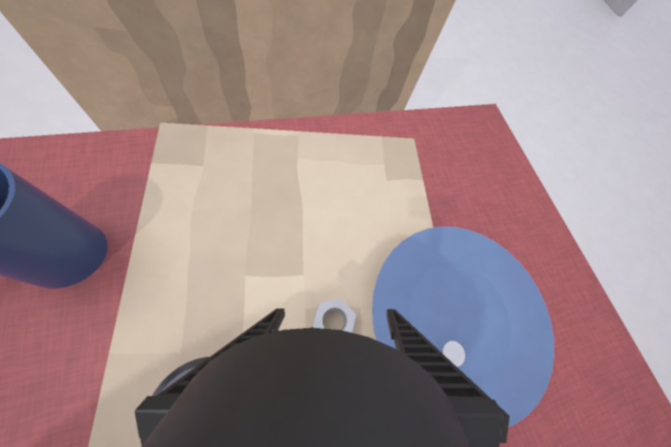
fingertips → the point at x=303, y=157 (inches):
10.4
EE-frame vertical error the coin seen at x=454, y=352 (inches):
down: 4.6
the plate seen at x=472, y=311 from gripper fingertips (inches):
9.2
offset to the mug seen at x=20, y=229, gripper frame (inches):
left: 8.6, up: 1.4, forward: 1.8
L/R of the point at x=374, y=269 w.r.t. gripper:
right
